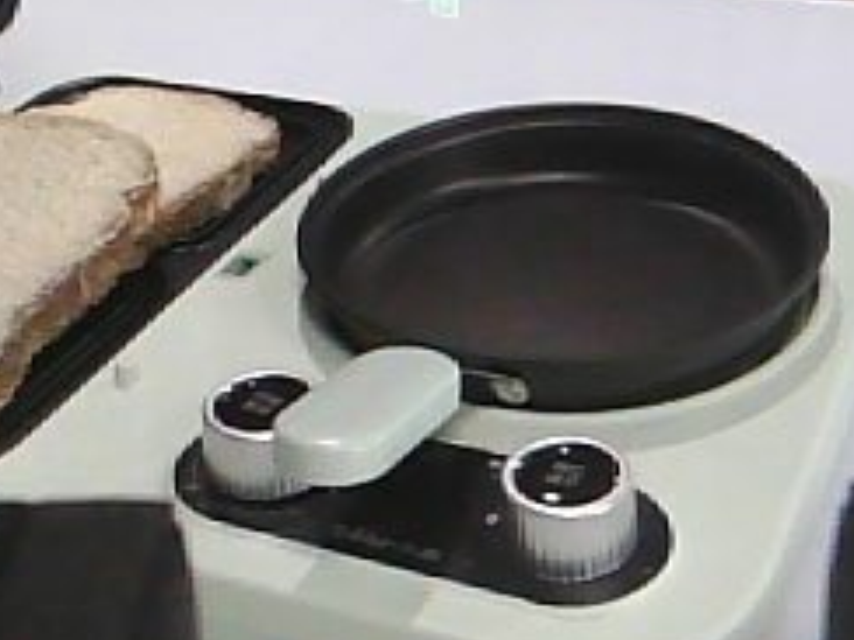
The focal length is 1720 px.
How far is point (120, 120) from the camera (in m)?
0.64
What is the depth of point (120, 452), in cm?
46.5
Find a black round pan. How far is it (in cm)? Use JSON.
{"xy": [593, 253], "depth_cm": 55.7}
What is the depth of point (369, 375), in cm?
43.0
